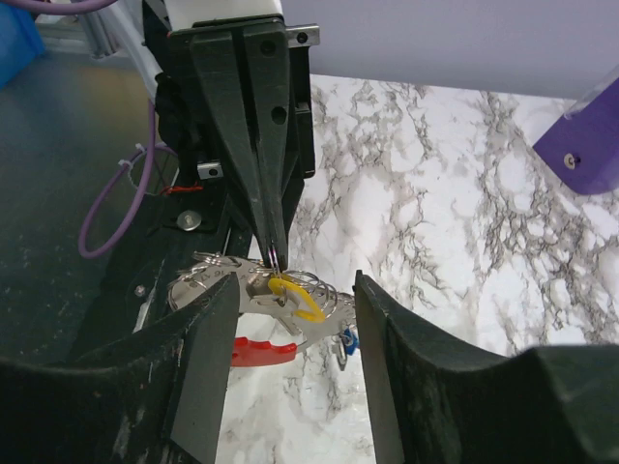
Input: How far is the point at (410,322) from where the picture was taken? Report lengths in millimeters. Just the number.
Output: 96
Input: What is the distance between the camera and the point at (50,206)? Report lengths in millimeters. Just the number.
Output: 475
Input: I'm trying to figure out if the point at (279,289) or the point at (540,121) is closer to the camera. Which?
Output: point at (279,289)
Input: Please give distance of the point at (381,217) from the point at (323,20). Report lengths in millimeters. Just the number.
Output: 359
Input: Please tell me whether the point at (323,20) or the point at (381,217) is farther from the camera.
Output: point at (323,20)
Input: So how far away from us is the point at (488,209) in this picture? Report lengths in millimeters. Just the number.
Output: 504
